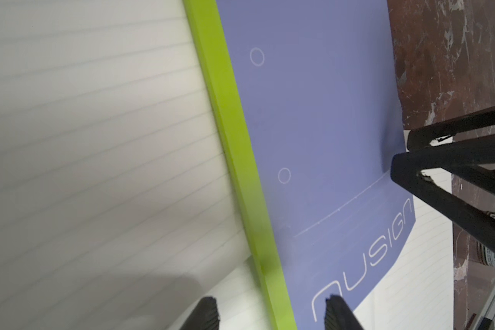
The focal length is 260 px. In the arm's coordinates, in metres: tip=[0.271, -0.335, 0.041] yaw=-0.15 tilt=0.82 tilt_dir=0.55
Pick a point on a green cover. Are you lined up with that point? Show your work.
Green cover: pixel (226, 90)
Where the gripper would land if lowered straight down: (237, 286)
Gap right in the image ≈ -0.012 m
Gap up in the image ≈ 0.076 m
Image right, in the arm's axes = (cos(yaw), sin(yaw)) = (cos(-0.15), sin(-0.15)) = (0.989, -0.149)
Image up, in the arm's axes = (-sin(yaw), cos(yaw)) = (0.149, 0.989)
Move = gap right × image right + gap up × image up = -0.012 × (0.989, -0.149) + 0.076 × (0.149, 0.989) = (-0.001, 0.077) m
New position = tip + move = (0.271, -0.335) + (-0.001, 0.077) = (0.270, -0.258) m
Distance to move = √((-0.001)² + 0.077²) = 0.077 m
Lined up (within 0.02 m)? 0.077 ≥ 0.02, so no
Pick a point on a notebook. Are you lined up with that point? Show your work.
Notebook: pixel (405, 312)
Where the gripper would land if lowered straight down: (237, 286)
Gap right in the image ≈ 0.164 m
Gap up in the image ≈ -0.064 m
Image right, in the arm's axes = (cos(yaw), sin(yaw)) = (cos(-0.15), sin(-0.15)) = (0.989, -0.149)
Image up, in the arm's axes = (-sin(yaw), cos(yaw)) = (0.149, 0.989)
Move = gap right × image right + gap up × image up = 0.164 × (0.989, -0.149) + (-0.064) × (0.149, 0.989) = (0.153, -0.088) m
New position = tip + move = (0.271, -0.335) + (0.153, -0.088) = (0.424, -0.423) m
Distance to move = √(0.153² + (-0.088)²) = 0.177 m
Lined up (within 0.02 m)? 0.177 ≥ 0.02, so no
